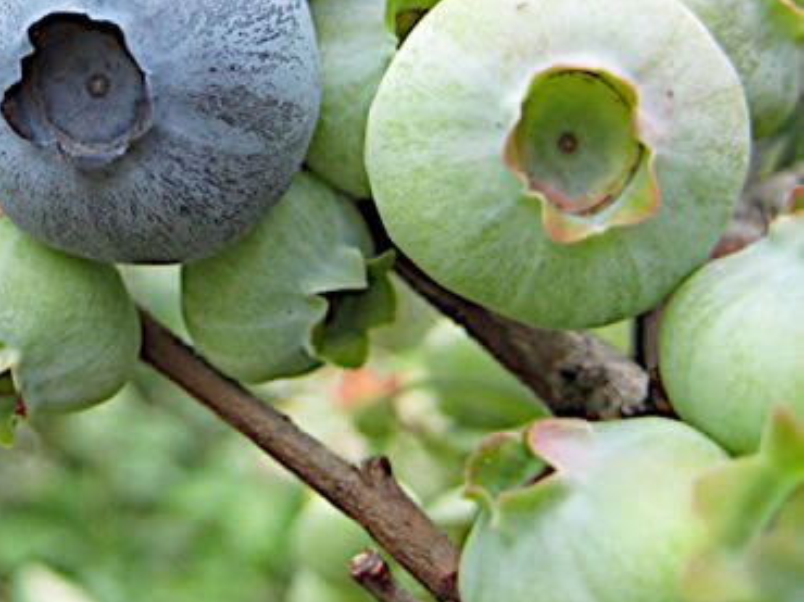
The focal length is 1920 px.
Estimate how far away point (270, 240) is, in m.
0.08
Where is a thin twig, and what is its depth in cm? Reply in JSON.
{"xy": [313, 463], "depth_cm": 8.0}
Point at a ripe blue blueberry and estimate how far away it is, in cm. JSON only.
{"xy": [140, 79], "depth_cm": 7.7}
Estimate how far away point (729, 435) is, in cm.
7.2
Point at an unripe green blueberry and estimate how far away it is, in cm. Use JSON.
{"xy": [559, 142], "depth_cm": 7.4}
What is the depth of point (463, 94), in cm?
7.3
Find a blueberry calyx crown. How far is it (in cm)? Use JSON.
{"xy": [79, 92], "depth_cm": 7.8}
